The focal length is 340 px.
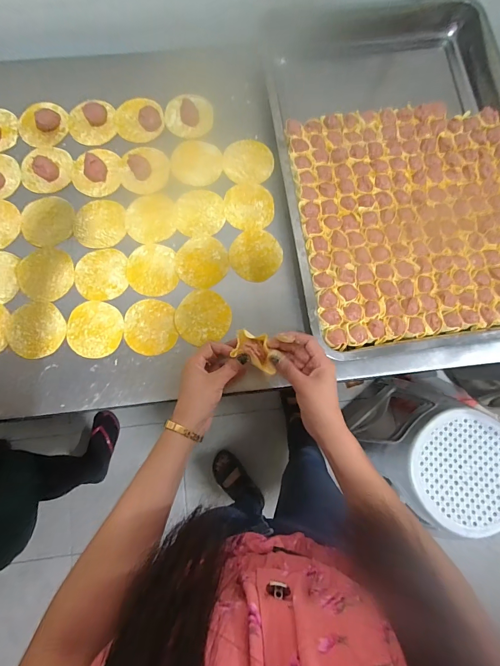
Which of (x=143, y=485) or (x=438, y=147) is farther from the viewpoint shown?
(x=438, y=147)

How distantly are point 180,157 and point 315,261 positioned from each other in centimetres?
27.6

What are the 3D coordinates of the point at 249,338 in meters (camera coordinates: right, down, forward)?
(0.000, 0.008, 0.442)

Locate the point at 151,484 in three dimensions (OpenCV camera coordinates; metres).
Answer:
(-0.102, 0.158, 0.354)

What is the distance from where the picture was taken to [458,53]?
616mm

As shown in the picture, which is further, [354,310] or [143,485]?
[354,310]

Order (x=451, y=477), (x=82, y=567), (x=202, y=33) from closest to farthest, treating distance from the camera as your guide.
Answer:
(x=82, y=567)
(x=202, y=33)
(x=451, y=477)

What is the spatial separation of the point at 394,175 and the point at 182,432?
492mm

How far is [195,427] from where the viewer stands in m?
0.404

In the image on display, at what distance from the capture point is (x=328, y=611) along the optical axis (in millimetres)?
212

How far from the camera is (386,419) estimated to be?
4.174ft

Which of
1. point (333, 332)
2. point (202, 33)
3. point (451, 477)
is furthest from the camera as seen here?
point (451, 477)

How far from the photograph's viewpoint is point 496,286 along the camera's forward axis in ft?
1.653

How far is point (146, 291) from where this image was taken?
1.682 feet

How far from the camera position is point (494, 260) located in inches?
20.24

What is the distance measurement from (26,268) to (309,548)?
541mm

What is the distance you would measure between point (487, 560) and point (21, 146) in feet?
5.647

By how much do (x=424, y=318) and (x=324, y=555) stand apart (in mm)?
334

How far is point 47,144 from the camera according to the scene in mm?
554

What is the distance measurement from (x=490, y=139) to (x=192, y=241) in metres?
0.505

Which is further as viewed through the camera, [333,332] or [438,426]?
[438,426]

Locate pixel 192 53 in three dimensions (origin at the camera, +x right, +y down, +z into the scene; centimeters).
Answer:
(-11.2, -54.1, 66.0)

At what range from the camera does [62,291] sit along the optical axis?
0.506m
